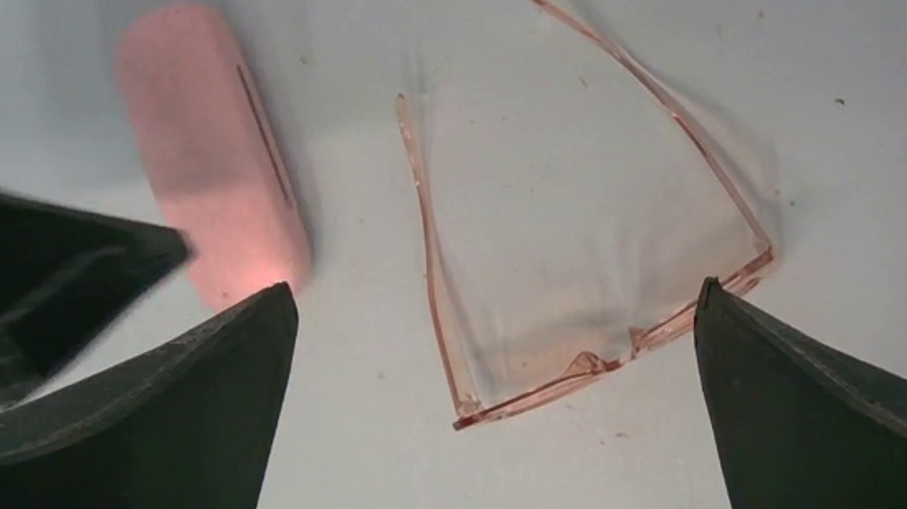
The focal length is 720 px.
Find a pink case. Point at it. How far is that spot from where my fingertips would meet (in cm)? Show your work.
Where the fingertips would meet: pixel (492, 307), depth ≈ 14.9 cm
Pink case: pixel (213, 167), depth ≈ 35.8 cm
Ahead = object depth - fingertip depth = 35.8 - 14.9 = 20.9 cm
Right of the fingertips ≈ -14.2 cm
Down from the fingertips ≈ -4.7 cm
Straight-line distance = sqrt(ahead^2 + right^2 + down^2) = sqrt(20.9^2 + (-14.2)^2 + (-4.7)^2) = 25.7 cm
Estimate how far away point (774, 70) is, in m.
0.282
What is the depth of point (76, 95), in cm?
41.2
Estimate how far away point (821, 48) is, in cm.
27.6
